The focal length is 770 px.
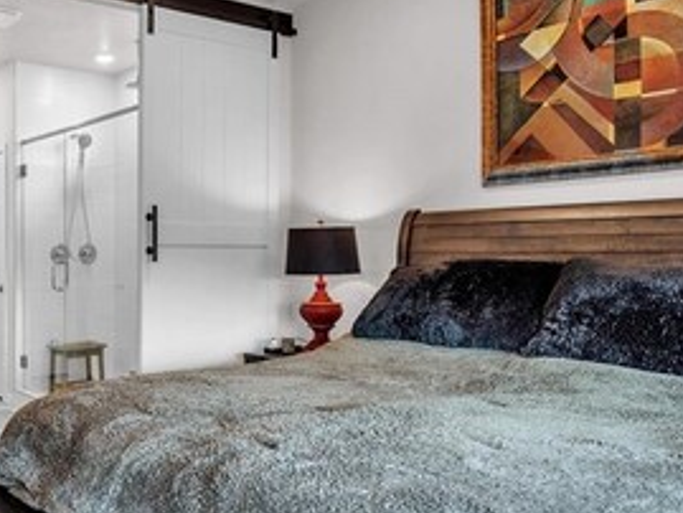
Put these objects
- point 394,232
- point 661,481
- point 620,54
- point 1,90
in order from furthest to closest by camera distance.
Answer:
point 1,90 > point 394,232 > point 620,54 > point 661,481

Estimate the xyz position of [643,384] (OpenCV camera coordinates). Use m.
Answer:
(0.82, 0.36, 2.45)

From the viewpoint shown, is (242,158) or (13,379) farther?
(13,379)

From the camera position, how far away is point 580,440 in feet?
5.88

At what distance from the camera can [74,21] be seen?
4516 mm

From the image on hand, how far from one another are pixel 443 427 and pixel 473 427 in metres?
0.07

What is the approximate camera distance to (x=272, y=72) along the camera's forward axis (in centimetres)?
462

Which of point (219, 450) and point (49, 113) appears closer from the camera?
point (219, 450)

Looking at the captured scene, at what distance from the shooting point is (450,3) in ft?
12.9

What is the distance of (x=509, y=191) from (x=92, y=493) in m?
2.48

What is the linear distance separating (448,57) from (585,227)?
110 cm

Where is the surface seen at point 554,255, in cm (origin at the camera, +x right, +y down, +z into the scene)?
(83, -1, 346)

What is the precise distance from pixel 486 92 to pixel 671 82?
779mm

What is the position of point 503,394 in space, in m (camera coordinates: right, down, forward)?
(0.43, 0.39, 2.35)

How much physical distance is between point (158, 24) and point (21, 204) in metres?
2.23

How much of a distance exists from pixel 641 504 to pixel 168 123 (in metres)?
3.26

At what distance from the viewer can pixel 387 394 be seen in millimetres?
2299

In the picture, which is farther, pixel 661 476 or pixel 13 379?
pixel 13 379

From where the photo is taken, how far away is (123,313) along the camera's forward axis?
189 inches

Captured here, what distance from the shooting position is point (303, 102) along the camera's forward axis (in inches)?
183

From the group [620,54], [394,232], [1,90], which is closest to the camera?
[620,54]

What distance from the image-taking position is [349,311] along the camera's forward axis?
4347mm

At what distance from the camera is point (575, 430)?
6.24 feet
